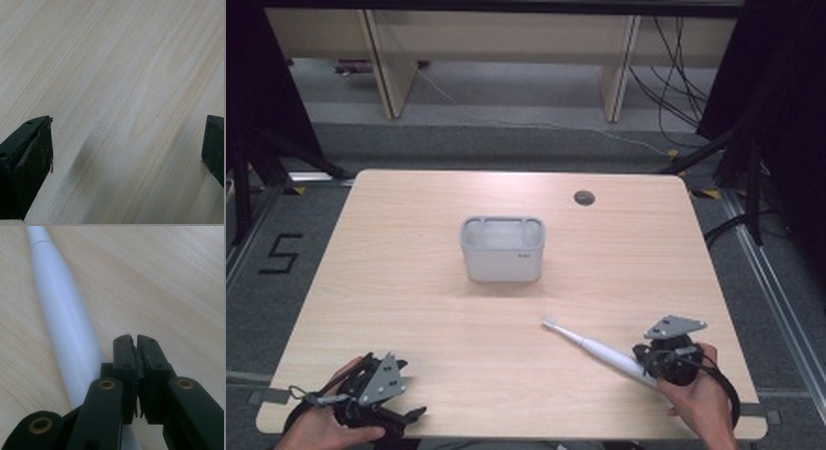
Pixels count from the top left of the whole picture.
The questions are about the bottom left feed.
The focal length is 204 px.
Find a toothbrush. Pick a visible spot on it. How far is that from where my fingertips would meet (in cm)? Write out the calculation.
Where the fingertips would meet: at (130, 349), depth ≈ 11.2 cm
Toothbrush: at (65, 326), depth ≈ 9.9 cm
Forward = object depth − fingertip depth = 9.9 − 11.2 = -1.3 cm
Right of the fingertips ≈ -3.2 cm
Down from the fingertips ≈ -1.2 cm
Total distance = √(forward² + right² + down²) = √((-1.3)² + (-3.2)² + (-1.2)²) = 3.7 cm
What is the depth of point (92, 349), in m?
0.096
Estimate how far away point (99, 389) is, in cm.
6.7
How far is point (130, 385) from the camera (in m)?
0.076
